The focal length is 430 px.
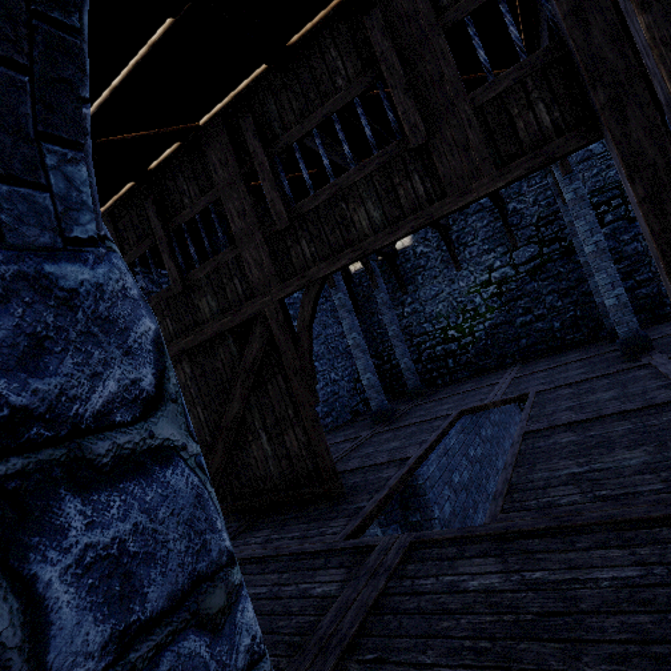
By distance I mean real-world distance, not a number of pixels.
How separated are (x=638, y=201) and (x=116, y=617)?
4.71 meters

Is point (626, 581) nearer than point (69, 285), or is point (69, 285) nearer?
point (69, 285)

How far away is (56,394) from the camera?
111cm

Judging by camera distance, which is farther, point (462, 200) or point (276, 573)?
point (462, 200)

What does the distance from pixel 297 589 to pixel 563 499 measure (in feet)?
8.26

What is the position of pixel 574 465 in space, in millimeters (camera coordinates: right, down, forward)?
(2490, 1369, 4506)

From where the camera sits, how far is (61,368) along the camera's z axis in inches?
45.2

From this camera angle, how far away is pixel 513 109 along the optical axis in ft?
15.1

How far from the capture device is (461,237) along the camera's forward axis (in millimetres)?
16389

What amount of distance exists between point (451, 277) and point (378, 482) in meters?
11.9

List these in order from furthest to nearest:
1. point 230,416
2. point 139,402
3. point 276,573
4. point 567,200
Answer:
point 567,200 → point 230,416 → point 276,573 → point 139,402

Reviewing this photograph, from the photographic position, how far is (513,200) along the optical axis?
15505 mm

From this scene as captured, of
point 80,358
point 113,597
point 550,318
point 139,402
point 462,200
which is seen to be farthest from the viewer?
point 550,318

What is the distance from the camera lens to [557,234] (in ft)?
49.1

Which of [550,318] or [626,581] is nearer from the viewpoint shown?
[626,581]

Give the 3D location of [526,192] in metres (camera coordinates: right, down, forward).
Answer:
(6.57, -4.91, 15.30)

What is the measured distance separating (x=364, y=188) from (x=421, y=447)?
4419mm

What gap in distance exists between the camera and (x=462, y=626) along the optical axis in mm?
2574

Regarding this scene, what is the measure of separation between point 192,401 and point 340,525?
11.5ft

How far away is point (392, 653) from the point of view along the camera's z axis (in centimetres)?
253

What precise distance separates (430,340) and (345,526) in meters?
13.0

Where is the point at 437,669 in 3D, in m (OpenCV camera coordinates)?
(0.56, 1.85, 2.29)

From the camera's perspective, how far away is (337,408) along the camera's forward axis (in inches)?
602
